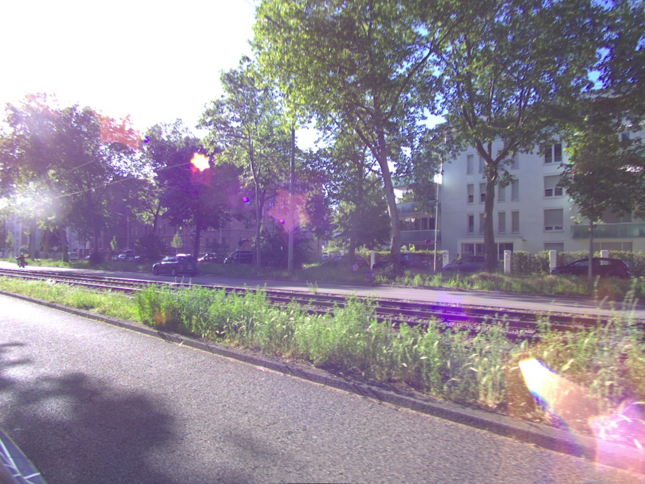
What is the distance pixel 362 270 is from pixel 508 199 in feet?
58.9

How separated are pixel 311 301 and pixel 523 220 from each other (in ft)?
102

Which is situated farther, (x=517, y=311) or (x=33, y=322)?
(x=517, y=311)

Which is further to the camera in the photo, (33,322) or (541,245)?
(541,245)

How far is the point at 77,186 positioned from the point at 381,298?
5022 cm

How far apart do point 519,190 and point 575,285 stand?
21.8m

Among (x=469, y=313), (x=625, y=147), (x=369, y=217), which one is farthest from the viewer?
(x=369, y=217)

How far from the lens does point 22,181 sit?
167 feet

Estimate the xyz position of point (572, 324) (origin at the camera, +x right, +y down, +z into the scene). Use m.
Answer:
(5.50, 1.77, 8.91)

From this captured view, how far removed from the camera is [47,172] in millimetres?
49777

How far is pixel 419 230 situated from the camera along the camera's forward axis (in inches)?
1627

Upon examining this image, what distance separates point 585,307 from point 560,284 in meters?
6.31

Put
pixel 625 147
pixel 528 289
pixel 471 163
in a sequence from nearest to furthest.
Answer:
pixel 528 289 → pixel 625 147 → pixel 471 163

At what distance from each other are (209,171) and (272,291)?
106ft

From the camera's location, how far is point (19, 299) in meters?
12.5

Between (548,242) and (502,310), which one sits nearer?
(502,310)

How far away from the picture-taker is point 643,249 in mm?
31296

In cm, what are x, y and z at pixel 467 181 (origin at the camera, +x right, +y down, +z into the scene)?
(1441, -587, 4008)

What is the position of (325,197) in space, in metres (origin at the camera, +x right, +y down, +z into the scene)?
(0.23, -3.48, 32.22)

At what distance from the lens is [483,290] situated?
58.4 ft

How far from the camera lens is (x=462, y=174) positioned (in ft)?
133

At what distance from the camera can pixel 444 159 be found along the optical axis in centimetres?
2545

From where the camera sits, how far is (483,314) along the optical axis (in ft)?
33.9
